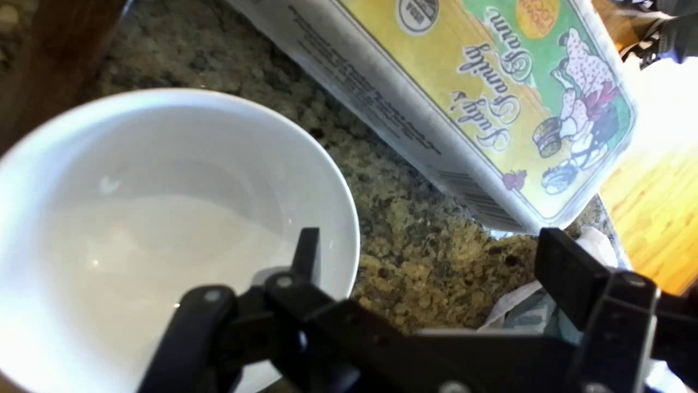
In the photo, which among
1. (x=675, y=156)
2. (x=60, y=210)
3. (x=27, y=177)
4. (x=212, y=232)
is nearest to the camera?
(x=27, y=177)

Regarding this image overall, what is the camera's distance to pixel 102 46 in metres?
0.149

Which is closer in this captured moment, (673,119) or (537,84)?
(537,84)

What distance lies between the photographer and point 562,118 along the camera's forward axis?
0.590 feet

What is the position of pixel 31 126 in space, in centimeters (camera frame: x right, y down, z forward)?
(-12.0, -2.7, 15.0)

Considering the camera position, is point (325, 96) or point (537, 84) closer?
point (537, 84)

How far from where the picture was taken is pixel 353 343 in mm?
84

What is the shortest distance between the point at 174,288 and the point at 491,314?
0.766ft

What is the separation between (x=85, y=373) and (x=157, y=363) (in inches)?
3.86

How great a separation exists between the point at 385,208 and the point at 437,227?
0.145ft

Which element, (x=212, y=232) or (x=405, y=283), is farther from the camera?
(x=405, y=283)

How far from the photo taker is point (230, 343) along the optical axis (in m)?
0.106

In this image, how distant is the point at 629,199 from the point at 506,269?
182.4 centimetres

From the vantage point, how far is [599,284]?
122 millimetres

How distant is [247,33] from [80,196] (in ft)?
0.315

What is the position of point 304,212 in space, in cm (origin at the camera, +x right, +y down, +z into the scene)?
(-2.2, 0.7, 18.6)

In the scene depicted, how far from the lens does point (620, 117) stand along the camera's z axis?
19.5 cm

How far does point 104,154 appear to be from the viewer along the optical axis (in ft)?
0.496

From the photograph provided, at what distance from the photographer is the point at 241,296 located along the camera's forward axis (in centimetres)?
11.7

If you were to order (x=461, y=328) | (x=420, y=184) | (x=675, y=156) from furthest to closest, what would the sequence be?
(x=675, y=156)
(x=461, y=328)
(x=420, y=184)

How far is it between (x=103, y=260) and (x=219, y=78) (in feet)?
0.302

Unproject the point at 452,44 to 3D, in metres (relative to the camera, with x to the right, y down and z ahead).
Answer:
(0.037, -0.056, 0.146)

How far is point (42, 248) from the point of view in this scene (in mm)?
147
